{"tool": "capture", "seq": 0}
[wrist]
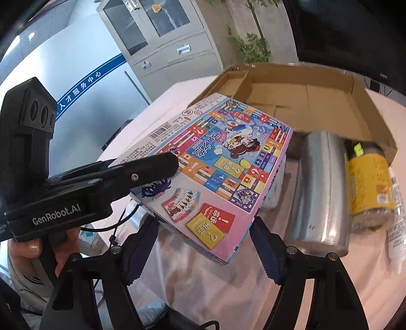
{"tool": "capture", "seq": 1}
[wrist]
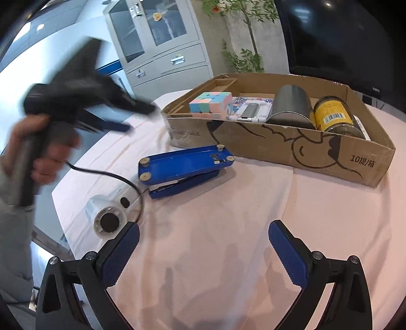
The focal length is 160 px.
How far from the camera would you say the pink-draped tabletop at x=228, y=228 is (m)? The camera is 0.163 m from the pink-draped tabletop at x=228, y=228.
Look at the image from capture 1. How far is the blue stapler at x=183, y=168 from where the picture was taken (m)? 0.195 m from the camera.
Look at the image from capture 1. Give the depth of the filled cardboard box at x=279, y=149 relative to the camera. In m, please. I'd estimate 0.181 m.
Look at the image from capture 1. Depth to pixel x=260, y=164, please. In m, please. The camera is 0.219 m from pixel x=260, y=164.
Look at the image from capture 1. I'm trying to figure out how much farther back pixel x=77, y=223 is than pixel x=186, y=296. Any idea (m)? Close to 0.098 m.
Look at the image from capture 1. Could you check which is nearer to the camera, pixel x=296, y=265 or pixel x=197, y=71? Pixel x=296, y=265, by the look of it.
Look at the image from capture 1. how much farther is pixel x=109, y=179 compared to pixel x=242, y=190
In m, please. 0.094 m.
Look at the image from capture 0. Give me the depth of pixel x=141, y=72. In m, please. Roughly 1.019 m.
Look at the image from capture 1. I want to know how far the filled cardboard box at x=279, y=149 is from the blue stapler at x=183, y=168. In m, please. Around 0.125 m.
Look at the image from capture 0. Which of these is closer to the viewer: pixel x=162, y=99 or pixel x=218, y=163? pixel x=218, y=163
